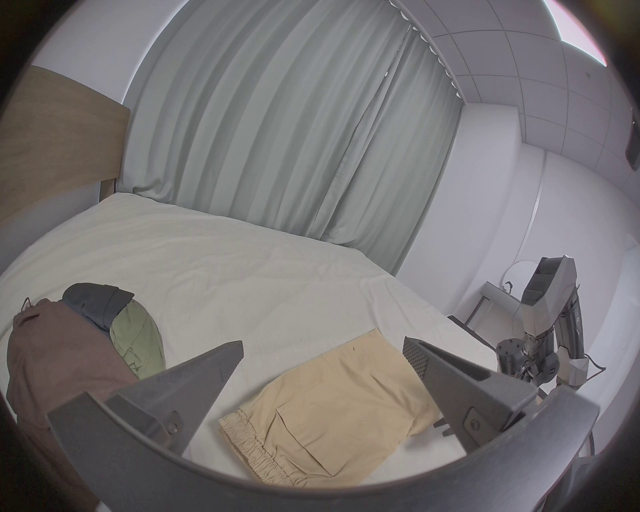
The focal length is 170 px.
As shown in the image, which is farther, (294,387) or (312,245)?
(312,245)

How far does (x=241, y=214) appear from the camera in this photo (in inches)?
42.90

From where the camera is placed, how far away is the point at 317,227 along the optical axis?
1402 mm

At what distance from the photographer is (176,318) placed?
27.8 centimetres

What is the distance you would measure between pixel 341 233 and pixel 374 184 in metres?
0.536

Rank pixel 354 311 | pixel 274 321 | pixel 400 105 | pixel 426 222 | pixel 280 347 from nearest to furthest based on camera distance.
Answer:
pixel 280 347
pixel 274 321
pixel 354 311
pixel 400 105
pixel 426 222

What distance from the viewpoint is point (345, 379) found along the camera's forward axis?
0.313 meters

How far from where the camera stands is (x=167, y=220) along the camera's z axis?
0.605 meters

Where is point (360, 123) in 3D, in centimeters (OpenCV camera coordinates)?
(31.4, -102.1, 110.8)

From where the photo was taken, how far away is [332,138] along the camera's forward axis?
110.3cm

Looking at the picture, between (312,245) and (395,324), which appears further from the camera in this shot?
(312,245)

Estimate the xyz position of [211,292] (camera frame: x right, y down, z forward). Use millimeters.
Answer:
(-276, 90, 393)

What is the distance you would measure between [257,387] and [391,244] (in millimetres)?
1936

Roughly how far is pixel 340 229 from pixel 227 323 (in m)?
1.293

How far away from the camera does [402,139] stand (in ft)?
4.342

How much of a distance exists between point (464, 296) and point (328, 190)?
6.711ft

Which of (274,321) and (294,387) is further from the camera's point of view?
(274,321)

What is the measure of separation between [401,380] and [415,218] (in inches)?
76.31

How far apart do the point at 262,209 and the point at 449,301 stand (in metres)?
2.267

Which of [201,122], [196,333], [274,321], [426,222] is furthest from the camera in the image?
[426,222]

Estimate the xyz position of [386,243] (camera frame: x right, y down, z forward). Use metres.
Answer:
(0.742, -0.143, 1.856)

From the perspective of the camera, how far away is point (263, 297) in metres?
0.473

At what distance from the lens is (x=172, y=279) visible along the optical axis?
35.7 cm
